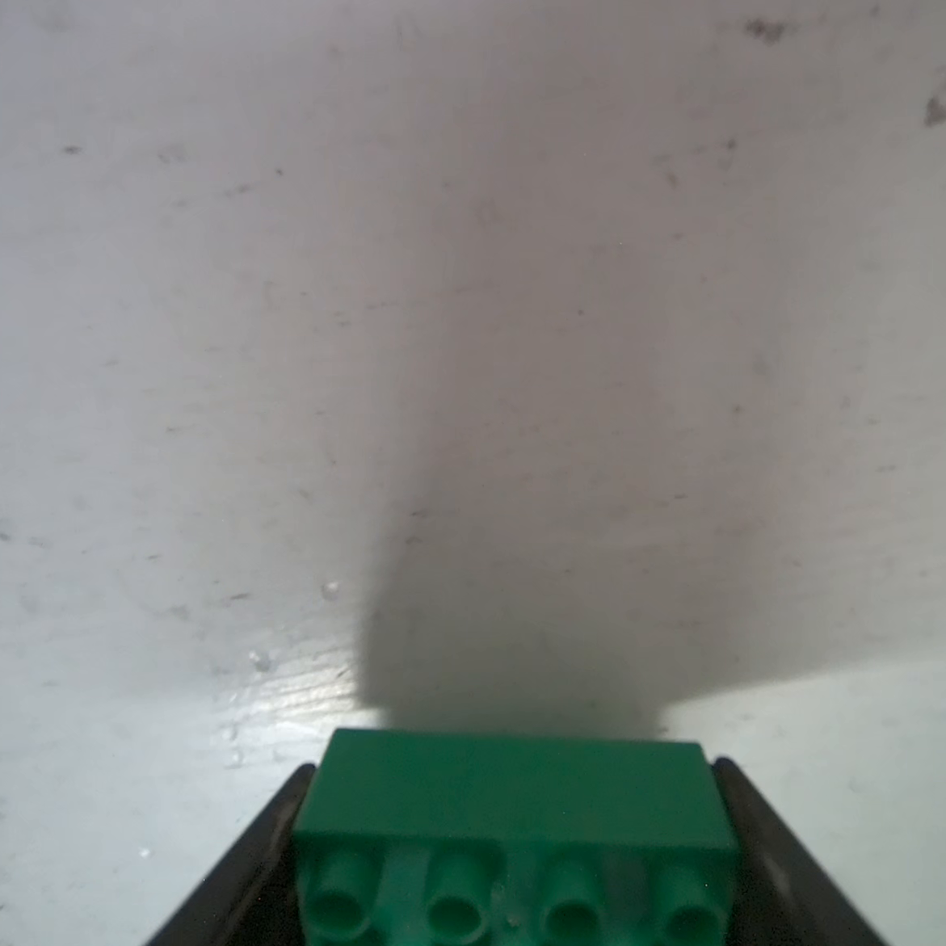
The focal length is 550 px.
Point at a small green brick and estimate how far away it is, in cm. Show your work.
Location: (506, 853)
Edges: (297, 849), (737, 849)
Span in pixels = 737 - 297 = 440 px
Actual span: about 6.1 cm
Distance from the camera = focal length * actual span / span in pixels = 550 * 6.1 / 440 = 7.6 cm
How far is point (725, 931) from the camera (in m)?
0.079
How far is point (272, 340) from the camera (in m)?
0.089
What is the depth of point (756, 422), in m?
0.095
